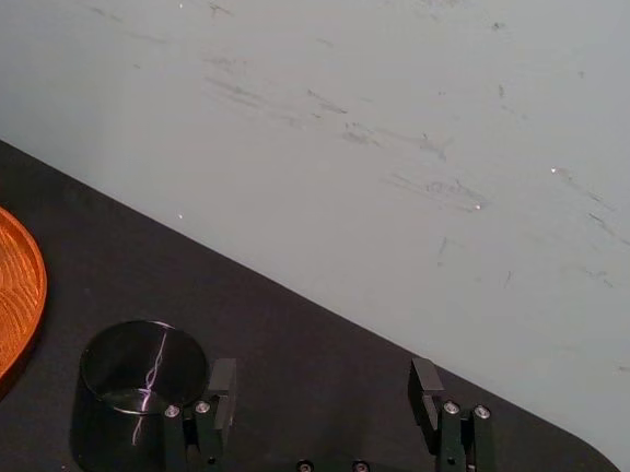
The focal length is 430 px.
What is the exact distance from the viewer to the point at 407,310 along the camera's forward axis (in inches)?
16.63

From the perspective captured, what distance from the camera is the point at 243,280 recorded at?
1.394 feet

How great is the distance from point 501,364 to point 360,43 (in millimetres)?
321

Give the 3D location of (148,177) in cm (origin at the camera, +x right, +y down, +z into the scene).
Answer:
(-17.9, -6.3, 46.0)

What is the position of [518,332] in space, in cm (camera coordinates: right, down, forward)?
(18.9, 9.0, 39.8)

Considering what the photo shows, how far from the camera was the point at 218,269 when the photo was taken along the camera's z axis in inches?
16.79

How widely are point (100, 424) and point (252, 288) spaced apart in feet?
0.729

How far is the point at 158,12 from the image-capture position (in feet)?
1.308

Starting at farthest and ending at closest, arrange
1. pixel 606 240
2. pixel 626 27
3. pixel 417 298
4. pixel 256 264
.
pixel 256 264 → pixel 417 298 → pixel 606 240 → pixel 626 27

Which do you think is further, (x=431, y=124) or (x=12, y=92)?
(x=12, y=92)

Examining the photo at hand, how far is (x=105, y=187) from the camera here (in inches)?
18.93

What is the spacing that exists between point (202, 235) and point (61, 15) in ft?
0.853

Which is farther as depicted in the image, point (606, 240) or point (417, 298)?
point (417, 298)

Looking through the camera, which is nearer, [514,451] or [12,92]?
[514,451]

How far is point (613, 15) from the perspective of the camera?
0.305 metres

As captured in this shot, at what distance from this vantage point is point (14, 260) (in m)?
0.327

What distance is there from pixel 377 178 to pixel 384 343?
16.0 cm

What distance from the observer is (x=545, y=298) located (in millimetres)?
381

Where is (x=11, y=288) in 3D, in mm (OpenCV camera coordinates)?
(-218, 38, 302)

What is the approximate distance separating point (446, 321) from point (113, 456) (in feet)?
1.007

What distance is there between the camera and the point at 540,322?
1.275ft

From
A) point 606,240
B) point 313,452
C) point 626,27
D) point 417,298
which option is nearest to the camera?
point 313,452

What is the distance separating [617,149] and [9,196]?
53.0 centimetres
